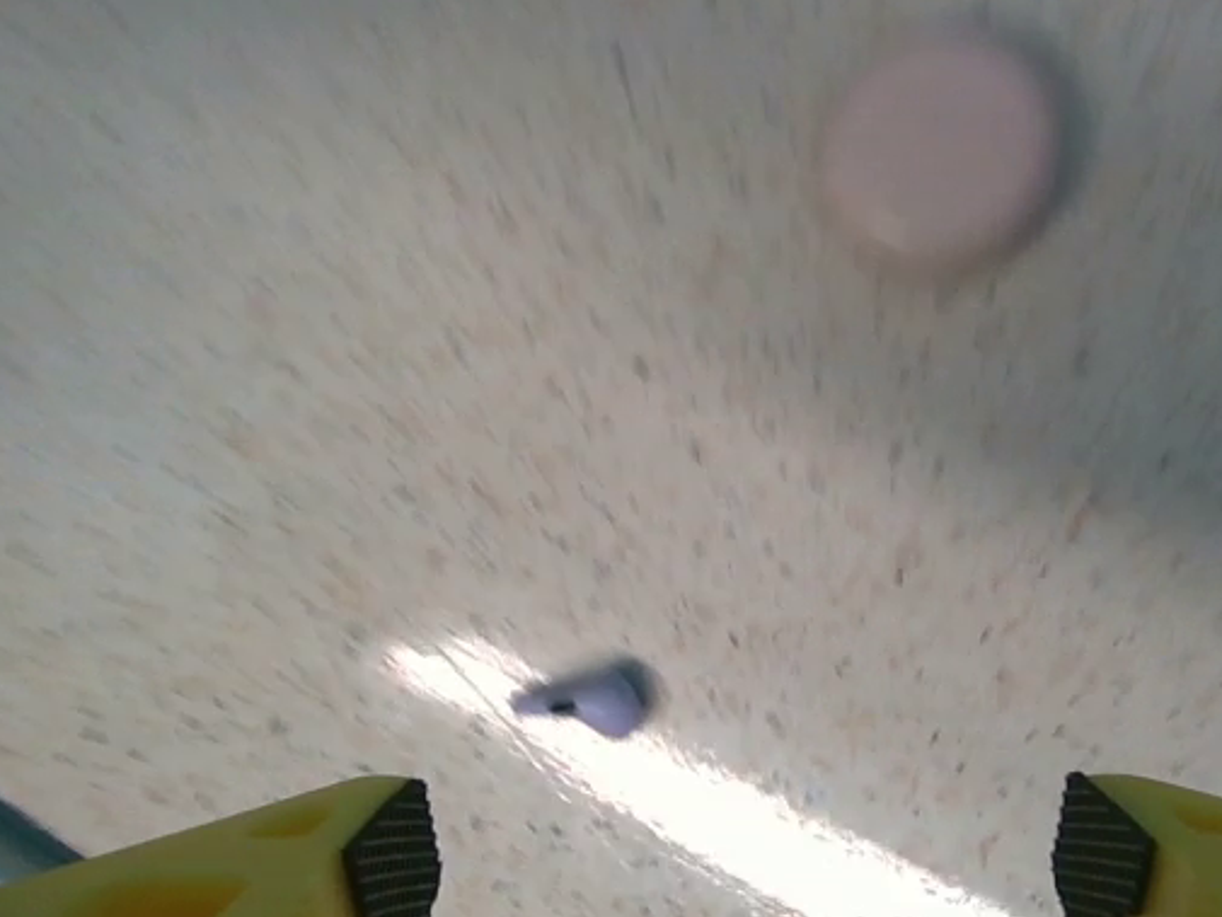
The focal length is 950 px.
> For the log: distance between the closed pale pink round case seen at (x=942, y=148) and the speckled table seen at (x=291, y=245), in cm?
17.0
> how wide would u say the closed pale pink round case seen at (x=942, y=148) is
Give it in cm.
4.8
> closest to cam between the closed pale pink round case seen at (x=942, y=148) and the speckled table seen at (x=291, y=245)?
closed pale pink round case
